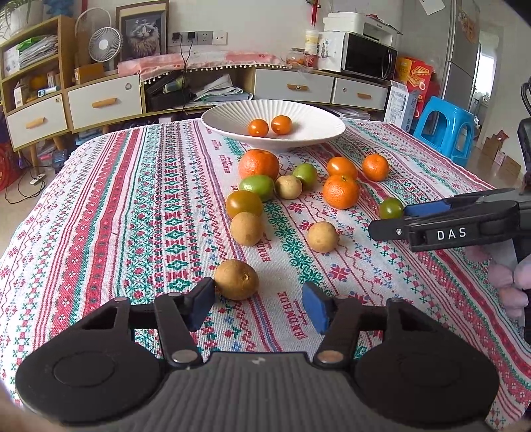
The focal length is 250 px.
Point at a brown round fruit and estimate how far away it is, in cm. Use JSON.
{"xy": [236, 281], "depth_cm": 14.7}
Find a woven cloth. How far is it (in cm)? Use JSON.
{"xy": [131, 219], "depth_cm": 20.9}
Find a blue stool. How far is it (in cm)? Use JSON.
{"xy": [454, 119], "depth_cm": 98.9}
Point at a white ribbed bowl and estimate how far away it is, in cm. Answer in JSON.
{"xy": [314, 125], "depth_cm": 36.6}
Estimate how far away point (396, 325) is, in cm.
7.0
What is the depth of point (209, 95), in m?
1.041
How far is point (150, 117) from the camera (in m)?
1.030
